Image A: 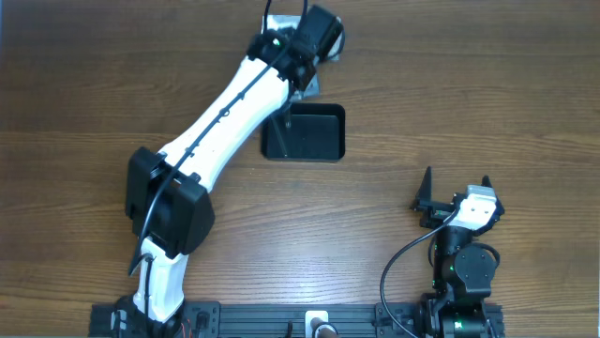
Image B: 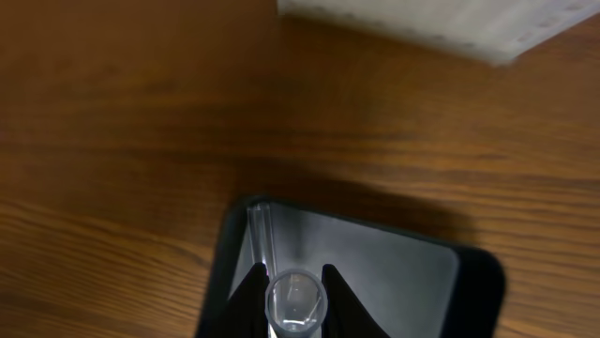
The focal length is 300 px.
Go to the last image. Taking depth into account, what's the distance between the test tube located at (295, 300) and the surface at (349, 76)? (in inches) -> 8 inches
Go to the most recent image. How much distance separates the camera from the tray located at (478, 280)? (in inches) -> 8 inches
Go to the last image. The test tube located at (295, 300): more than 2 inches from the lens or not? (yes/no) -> yes
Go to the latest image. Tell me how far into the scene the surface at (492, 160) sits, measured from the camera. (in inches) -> 9 inches
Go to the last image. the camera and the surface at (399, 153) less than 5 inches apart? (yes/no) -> no
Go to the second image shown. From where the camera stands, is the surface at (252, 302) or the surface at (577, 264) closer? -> the surface at (252, 302)
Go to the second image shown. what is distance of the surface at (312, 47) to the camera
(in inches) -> 9 inches
